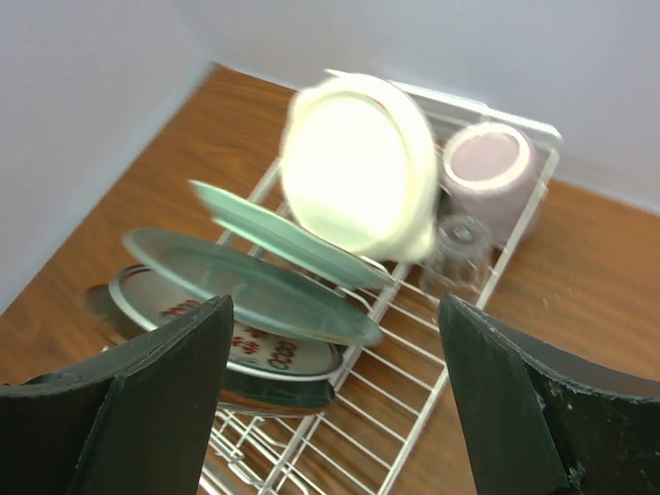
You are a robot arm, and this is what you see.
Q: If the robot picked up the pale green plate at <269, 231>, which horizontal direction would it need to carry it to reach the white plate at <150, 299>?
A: Left
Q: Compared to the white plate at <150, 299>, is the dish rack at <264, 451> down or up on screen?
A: Down
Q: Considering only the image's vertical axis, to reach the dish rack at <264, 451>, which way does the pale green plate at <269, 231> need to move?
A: Down
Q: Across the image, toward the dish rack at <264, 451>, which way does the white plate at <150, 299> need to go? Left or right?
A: Right
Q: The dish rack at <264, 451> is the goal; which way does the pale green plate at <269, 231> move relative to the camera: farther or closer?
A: Farther
